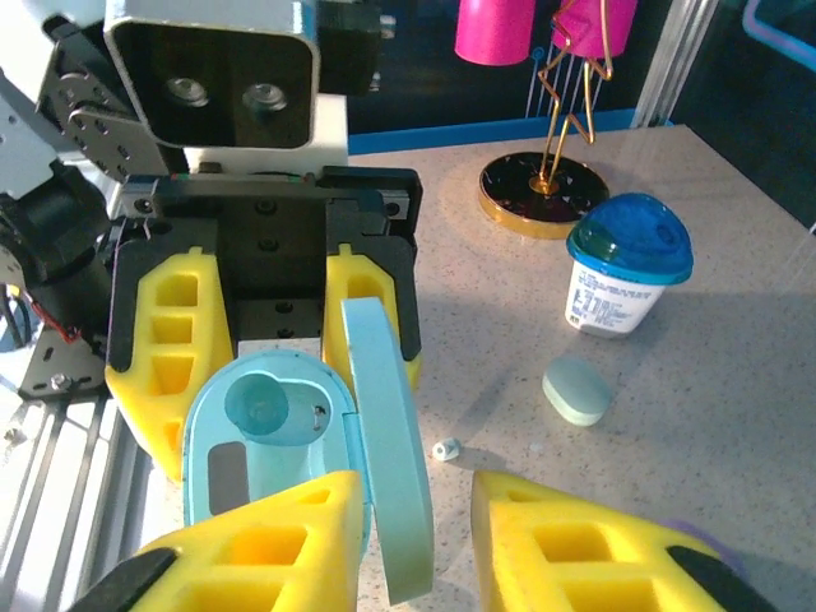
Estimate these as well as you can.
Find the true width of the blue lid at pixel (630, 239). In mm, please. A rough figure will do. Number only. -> 90
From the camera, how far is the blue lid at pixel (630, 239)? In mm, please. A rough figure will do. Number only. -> 403
